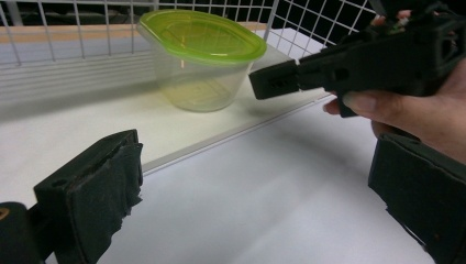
What gripper opening do I need for the container (millimetres)? Tell me briefly.
=> Something like 97 mm.
I'd like to know the distance between the lime-green lid at (199, 36) and the container at (192, 88). Measure in millimetres. Tell me briefly.
=> My estimate is 65 mm.
Which of the lime-green lid or the container is the shorter distance from the camera? Tell me briefly.
=> The container is in front.
